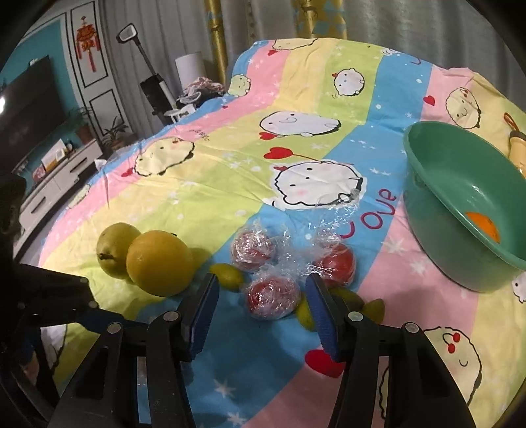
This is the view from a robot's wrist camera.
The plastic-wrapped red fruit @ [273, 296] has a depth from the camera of 11.6 cm.
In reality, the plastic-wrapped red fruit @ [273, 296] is 3.5 cm wide.
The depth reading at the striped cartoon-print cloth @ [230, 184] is 24.6 cm.
